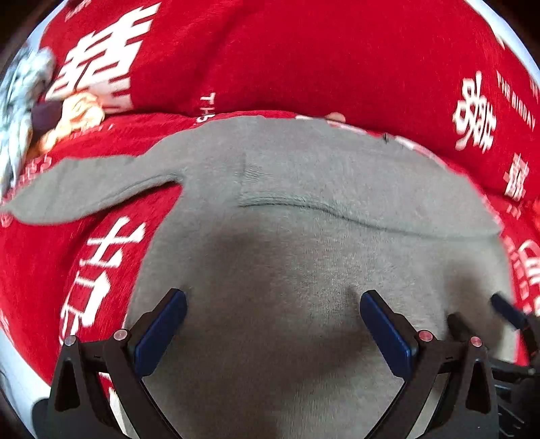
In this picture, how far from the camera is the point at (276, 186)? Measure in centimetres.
16.5 cm
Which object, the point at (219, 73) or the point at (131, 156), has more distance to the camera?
the point at (219, 73)
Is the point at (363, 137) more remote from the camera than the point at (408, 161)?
yep
